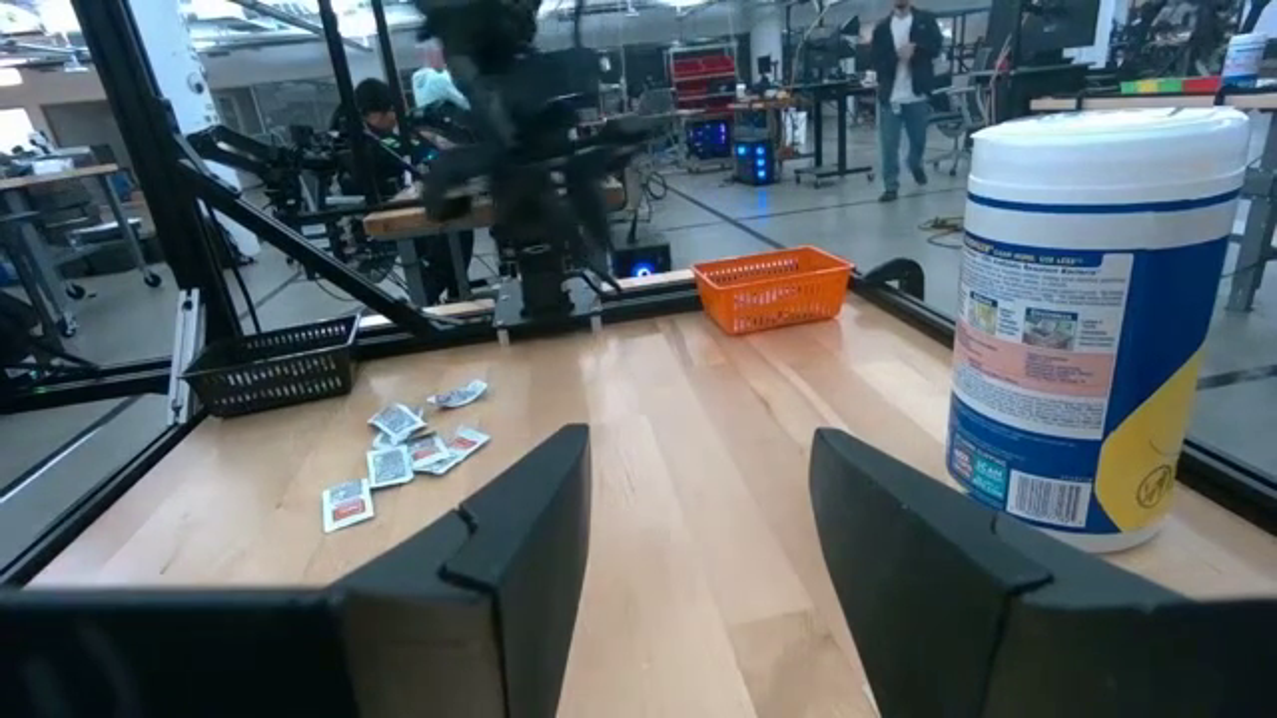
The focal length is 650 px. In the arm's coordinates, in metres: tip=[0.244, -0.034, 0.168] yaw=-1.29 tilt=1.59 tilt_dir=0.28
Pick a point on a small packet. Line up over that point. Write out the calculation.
Small packet: at (348, 499)
Going straight down, the gripper lands: below the image
Gap right in the image: about -0.233 m
Gap up in the image: about 0.301 m
Image right, in the arm's axes = (cos(yaw), sin(yaw)) = (cos(-1.29), sin(-1.29)) = (0.277, -0.961)
Image up, in the arm's axes = (-sin(yaw), cos(yaw)) = (0.961, 0.277)
Move = gap right * image right + gap up * image up = -0.233 * (0.277, -0.961) + 0.301 * (0.961, 0.277) = (0.225, 0.307) m
New position = tip + move = (0.244, -0.034) + (0.225, 0.307) = (0.469, 0.273) m
Length of the move = sqrt(0.225^2 + 0.307^2) = 0.381 m
Lined up before the move (within 0.02 m)? 0.381 >= 0.02, so no
